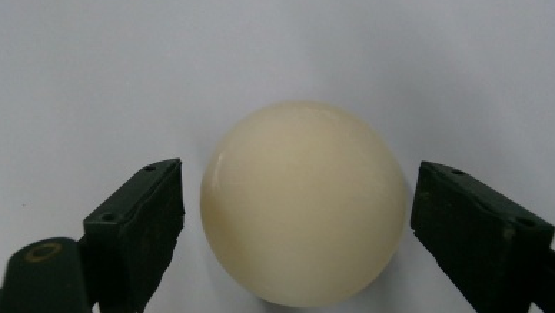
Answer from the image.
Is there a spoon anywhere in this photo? No, there isn't.
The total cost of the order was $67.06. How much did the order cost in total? $67.06
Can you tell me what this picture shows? A smooth, round, cream-coloured object sits on a pale surface between two black gripper jaws.
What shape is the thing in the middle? It is round.
Along the optical axis, what's the offset from the cream round soap located at (303, 202) to point (215, 87), in millimetres? Just the number. 38
